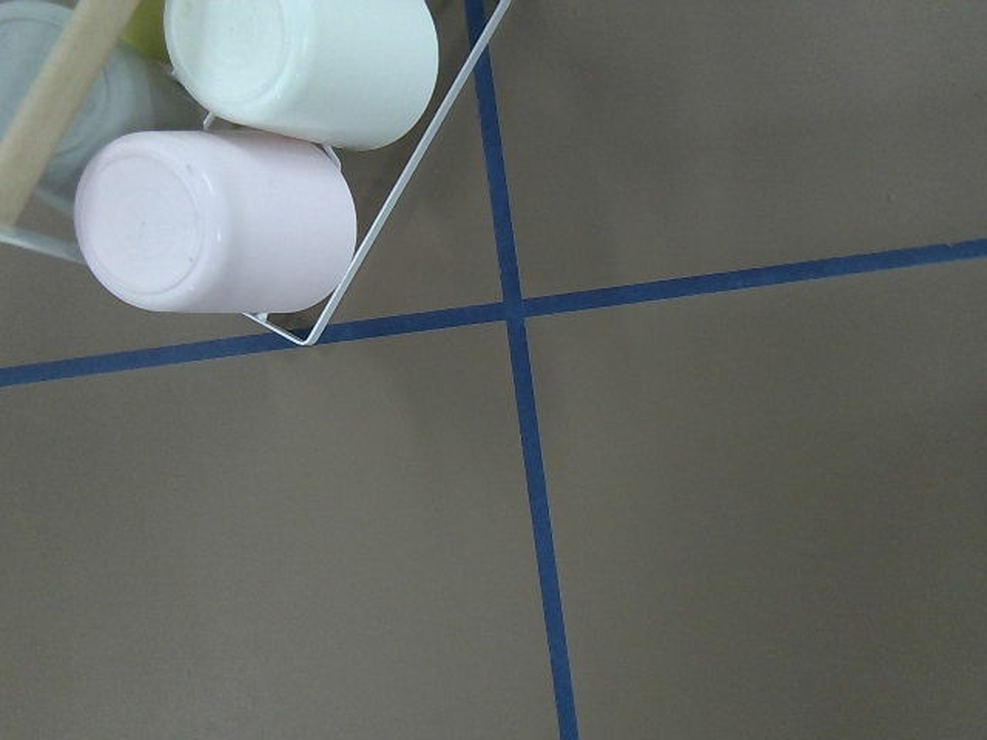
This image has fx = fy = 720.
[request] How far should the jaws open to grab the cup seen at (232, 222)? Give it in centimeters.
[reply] 6.0 centimeters
